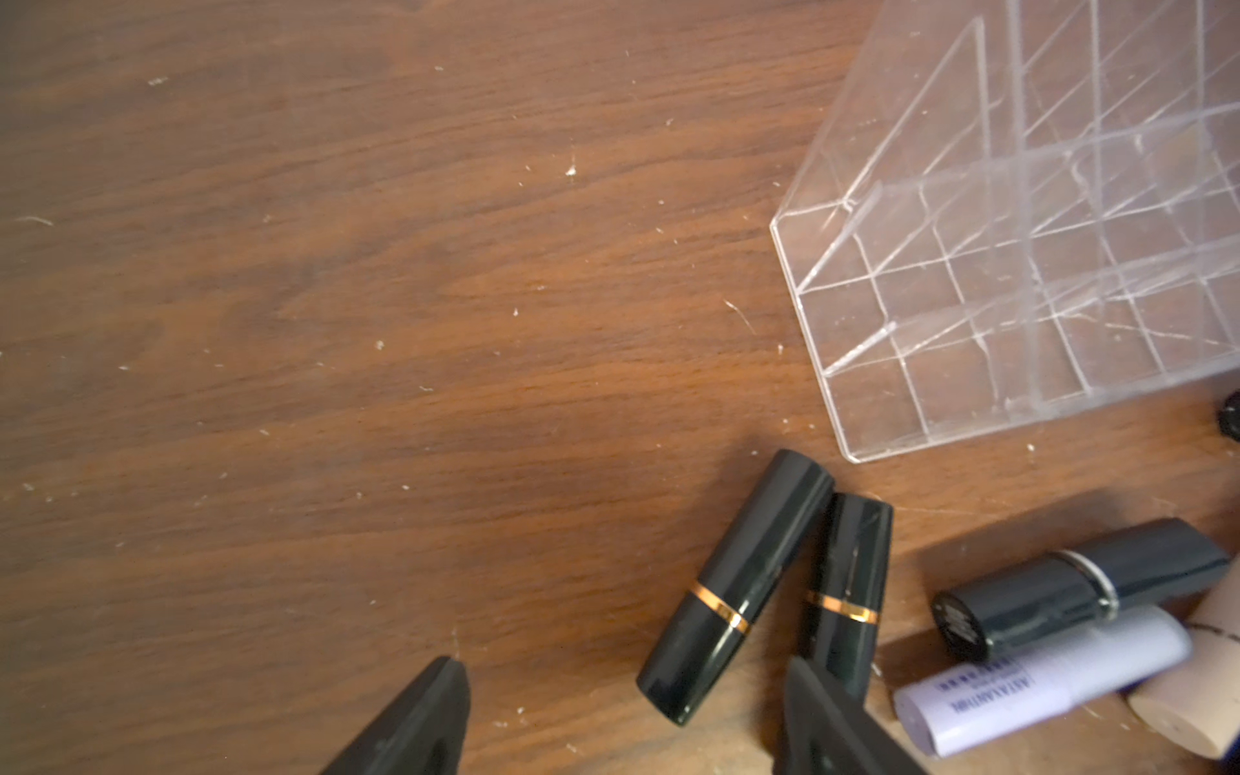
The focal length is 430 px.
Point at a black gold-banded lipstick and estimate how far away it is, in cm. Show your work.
Position in the image: (730, 593)
Endpoints: (656, 707), (813, 461)
Apparent span = sqrt((813 - 656)^2 + (707 - 461)^2) = 292 px
True span: about 8.1 cm
Depth = focal length * true span / apparent span = 430 * 8.1 / 292 = 11.9 cm
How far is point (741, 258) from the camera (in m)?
0.164
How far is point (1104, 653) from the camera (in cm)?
12.5
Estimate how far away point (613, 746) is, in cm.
13.1
